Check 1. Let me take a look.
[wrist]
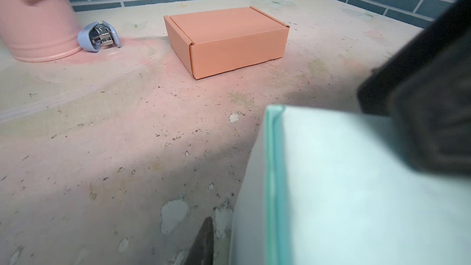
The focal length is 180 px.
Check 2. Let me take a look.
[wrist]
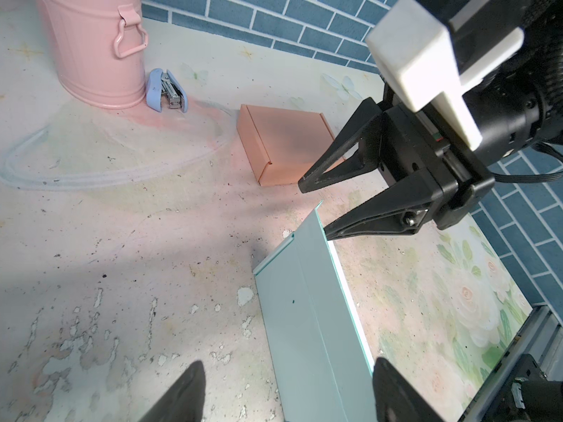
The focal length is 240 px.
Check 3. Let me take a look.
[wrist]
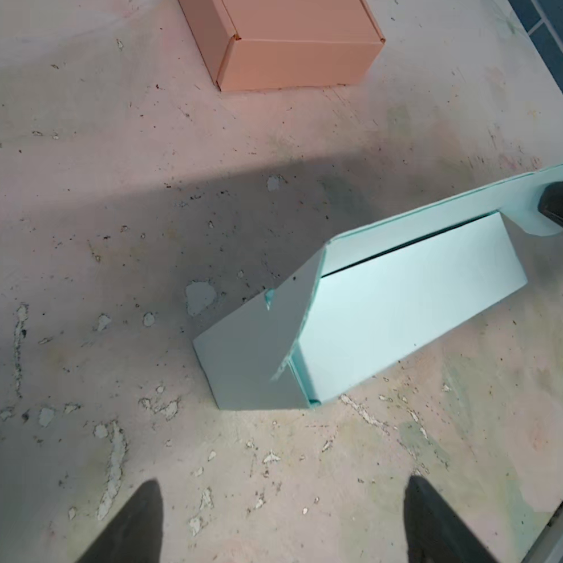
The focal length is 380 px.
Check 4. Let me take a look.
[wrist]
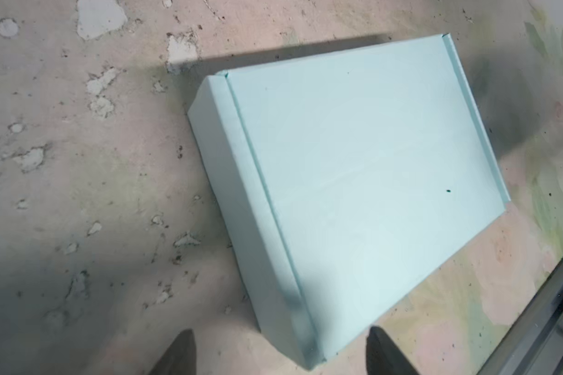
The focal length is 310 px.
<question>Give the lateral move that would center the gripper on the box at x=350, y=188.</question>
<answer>Right by 3.1 cm.</answer>
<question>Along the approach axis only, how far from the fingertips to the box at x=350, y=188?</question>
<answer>Approx. 4.8 cm.</answer>
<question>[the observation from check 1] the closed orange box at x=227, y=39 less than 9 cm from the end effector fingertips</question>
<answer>No.</answer>
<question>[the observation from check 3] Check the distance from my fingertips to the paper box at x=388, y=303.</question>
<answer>Approx. 8.1 cm.</answer>
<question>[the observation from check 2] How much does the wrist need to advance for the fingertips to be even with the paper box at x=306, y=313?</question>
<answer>Approx. 8.6 cm.</answer>
